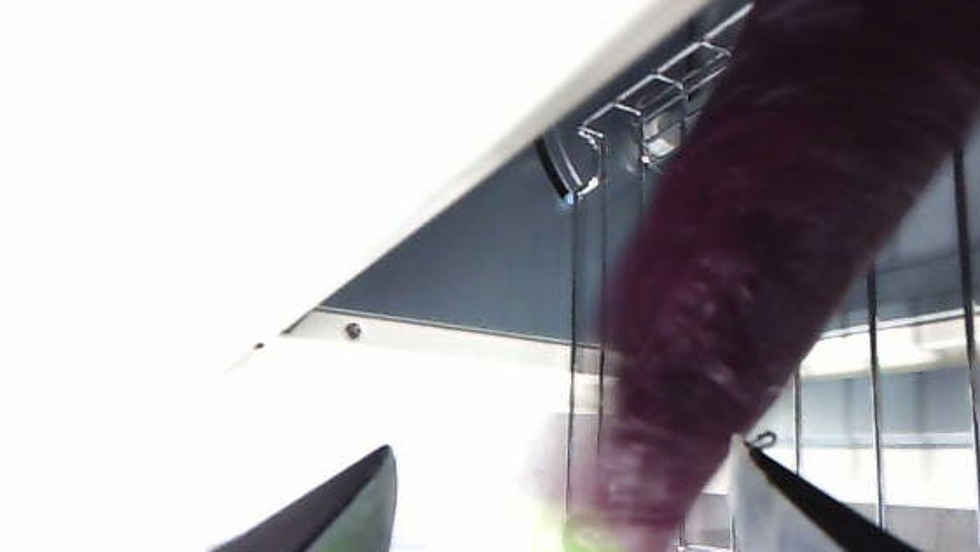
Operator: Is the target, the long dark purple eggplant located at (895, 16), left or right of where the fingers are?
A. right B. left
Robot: A
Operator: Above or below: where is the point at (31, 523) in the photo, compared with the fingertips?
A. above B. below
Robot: B
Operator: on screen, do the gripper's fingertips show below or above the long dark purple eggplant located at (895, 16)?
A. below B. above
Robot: A
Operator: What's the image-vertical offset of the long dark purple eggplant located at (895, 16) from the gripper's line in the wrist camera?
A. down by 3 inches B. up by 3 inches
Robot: B
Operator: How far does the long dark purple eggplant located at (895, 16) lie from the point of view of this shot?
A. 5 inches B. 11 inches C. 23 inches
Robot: A
